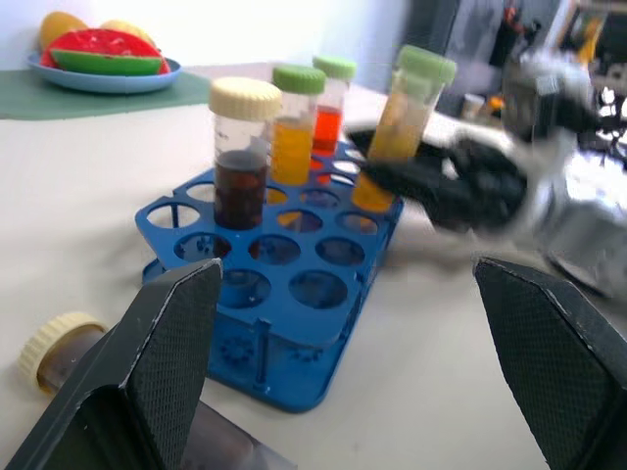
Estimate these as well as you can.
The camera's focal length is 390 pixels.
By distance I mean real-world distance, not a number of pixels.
Q: what is distance between pixel (514, 338) and pixel (545, 174)
A rough figure will do.
A: I'd say 20 centimeters.
Q: ok so pixel (592, 411) and pixel (241, 285), which one is further away from the camera in this shot
A: Pixel (241, 285) is further away.
Q: Camera-to-pixel (514, 338) range? A rough figure will do.
A: Looks like 8 centimeters.
Q: What's the distance to pixel (328, 329) from the camera position? A rough figure will do.
A: Roughly 16 centimeters from the viewpoint.
Q: For this image, determine the depth of pixel (310, 345). A rough figure will do.
A: That's 15 centimeters.
Q: What's the range from the camera to pixel (63, 347)? A rough figure will do.
A: About 16 centimeters from the camera.
